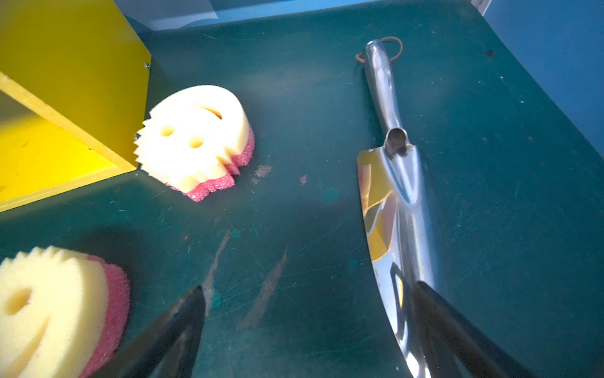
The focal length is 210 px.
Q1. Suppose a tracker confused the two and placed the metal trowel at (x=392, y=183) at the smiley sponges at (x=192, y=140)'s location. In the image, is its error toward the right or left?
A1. left

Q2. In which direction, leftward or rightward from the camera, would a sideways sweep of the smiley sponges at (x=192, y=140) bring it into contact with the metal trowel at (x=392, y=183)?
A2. rightward

